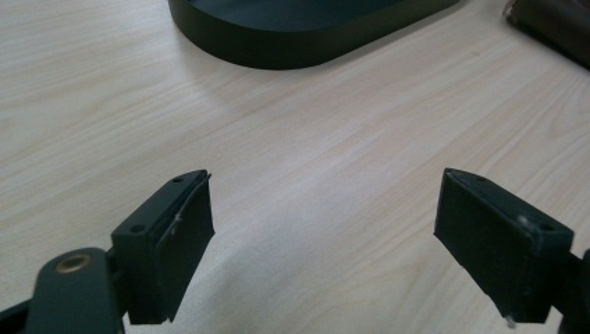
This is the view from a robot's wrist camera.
what depth is the spot at pixel (575,223) at
Use a full sentence.
=> From the lens, the spot at pixel (575,223) is about 0.17 m away.
The spot at pixel (447,155) is how far from the camera? Use a full sentence.
=> The image puts the spot at pixel (447,155) at a depth of 0.18 m.
Can you tell how far the spot at pixel (54,121) is from the camera? Use a full sentence.
=> The spot at pixel (54,121) lies at roughly 0.16 m from the camera.
Distance of the spot at pixel (327,313) from the lens? Use a full sentence.
=> The distance between the lens and the spot at pixel (327,313) is 0.13 m.
Estimate the distance between the camera and the spot at pixel (187,109). Use a full sentence.
=> The spot at pixel (187,109) lies at roughly 0.17 m from the camera.
